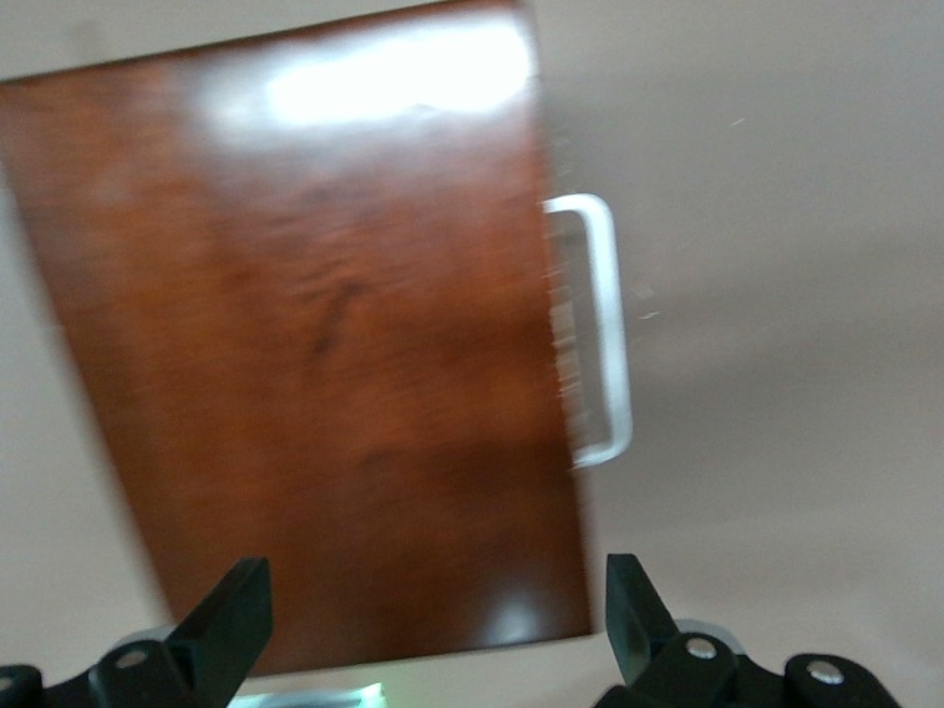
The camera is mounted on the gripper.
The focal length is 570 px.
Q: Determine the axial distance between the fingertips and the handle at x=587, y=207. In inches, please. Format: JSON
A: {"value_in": 12.7}
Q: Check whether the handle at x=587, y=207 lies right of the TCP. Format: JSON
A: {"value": true}
